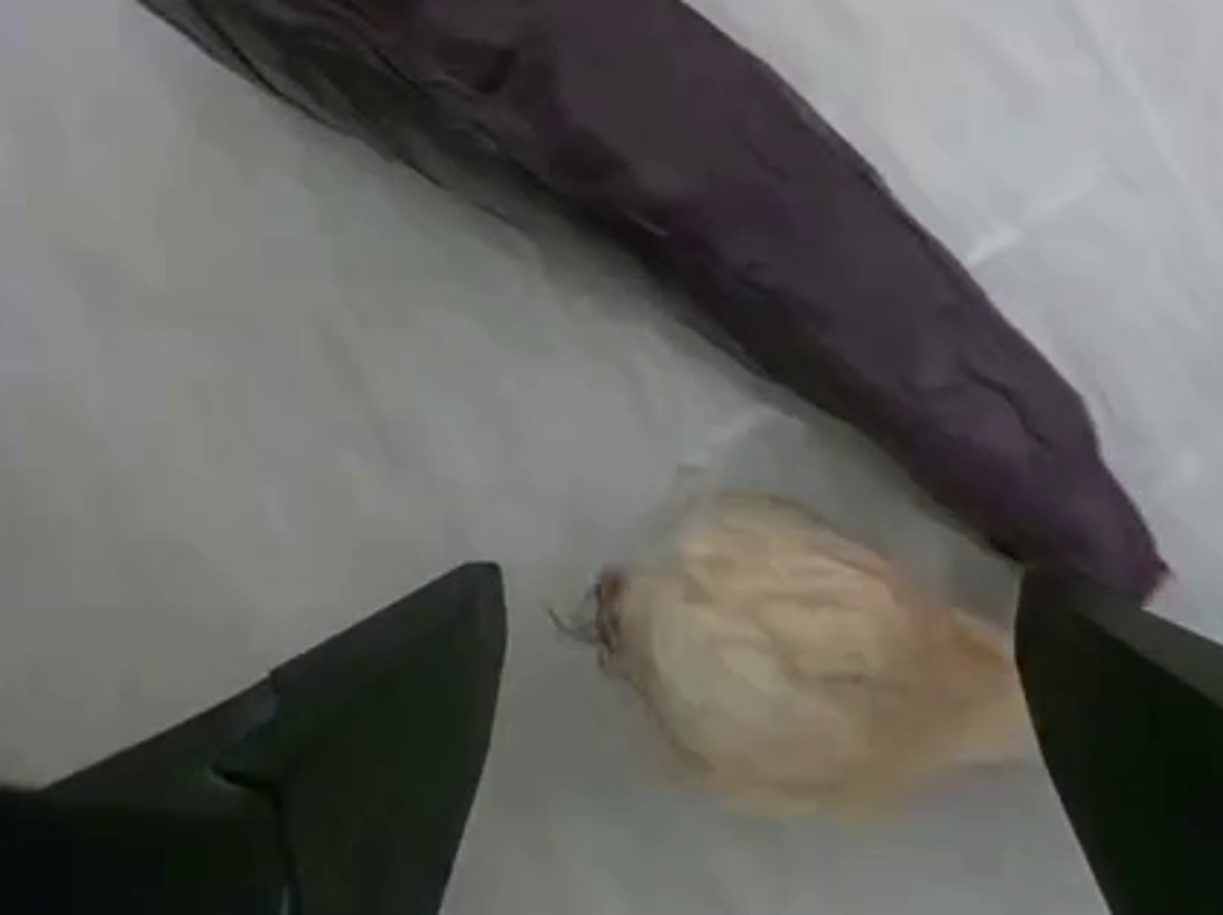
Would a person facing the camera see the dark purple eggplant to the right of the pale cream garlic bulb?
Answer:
Yes.
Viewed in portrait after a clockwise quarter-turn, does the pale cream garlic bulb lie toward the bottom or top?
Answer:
Bottom.
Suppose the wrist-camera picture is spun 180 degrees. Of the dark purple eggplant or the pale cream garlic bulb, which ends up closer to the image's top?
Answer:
The pale cream garlic bulb.
